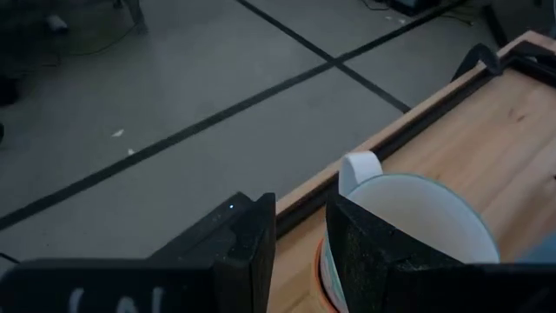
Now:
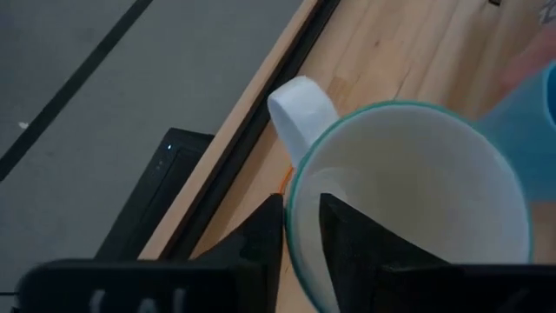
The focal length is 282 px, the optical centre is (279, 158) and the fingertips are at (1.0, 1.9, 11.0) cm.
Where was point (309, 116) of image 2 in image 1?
[363, 173]
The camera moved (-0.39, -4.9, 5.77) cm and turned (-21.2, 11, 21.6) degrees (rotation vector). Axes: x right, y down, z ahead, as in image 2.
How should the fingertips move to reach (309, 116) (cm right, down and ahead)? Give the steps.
Same point in image 1: (363, 173)
Lens distortion: small
Corrected for the turn = (363, 173) rotated by (21.2, -11, -21.6) degrees = (290, 46)
Disparity in y = 46 - 116 = -70 px
Pixels from centre = 46 - 158 = -112 px
Depth = (focal length * move down - pixels from centre * move ahead) / disparity = (282 * (-4.9) - (-112) * 5.77) / (-70) = (-1381.8 - (-646.24)) / (-70) = -735.56 / (-70) = 10.5 cm
Right of the camera = (x - centre x) * depth / focal length = (309 - 279) * 10.5 / 282 = 1.1 cm
Down from the camera = (y - centre y) * depth / focal length = (116 - 158) * 10.5 / 282 = -1.6 cm
From the fingertips = (right, down, depth) - fingertips = (1.1, -1.6, 10.5) - (1.0, 1.9, 11.0) = (0.1, -3.5, -0.5) cm
Between the fingers? no
